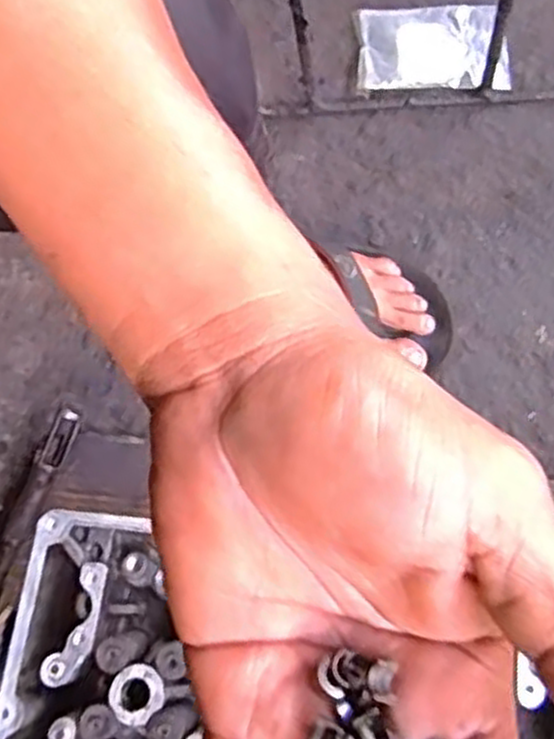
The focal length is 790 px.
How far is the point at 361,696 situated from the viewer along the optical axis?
0.182 meters

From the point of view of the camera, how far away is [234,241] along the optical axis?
191mm

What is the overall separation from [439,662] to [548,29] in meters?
0.760

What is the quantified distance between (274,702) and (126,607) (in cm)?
43.8

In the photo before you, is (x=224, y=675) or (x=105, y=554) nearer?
(x=224, y=675)

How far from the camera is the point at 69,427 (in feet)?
2.362

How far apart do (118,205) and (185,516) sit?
76 millimetres

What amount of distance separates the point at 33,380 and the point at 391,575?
62.0cm

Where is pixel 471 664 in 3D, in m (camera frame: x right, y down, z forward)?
(0.044, 0.065, 0.181)

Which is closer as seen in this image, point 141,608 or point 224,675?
point 224,675

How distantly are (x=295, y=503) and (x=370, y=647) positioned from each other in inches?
1.63

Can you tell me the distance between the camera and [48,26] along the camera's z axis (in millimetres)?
196

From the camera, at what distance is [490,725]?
0.178m

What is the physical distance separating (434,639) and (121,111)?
0.144 meters

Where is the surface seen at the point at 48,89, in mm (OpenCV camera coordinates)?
(-55, -69, 194)

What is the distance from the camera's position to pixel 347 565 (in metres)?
0.181

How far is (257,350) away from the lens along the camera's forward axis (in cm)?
18.5

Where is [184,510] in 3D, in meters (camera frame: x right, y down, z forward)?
(-0.020, 0.032, 0.192)

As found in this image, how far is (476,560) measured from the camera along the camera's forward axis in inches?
6.52

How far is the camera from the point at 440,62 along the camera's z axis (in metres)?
0.759
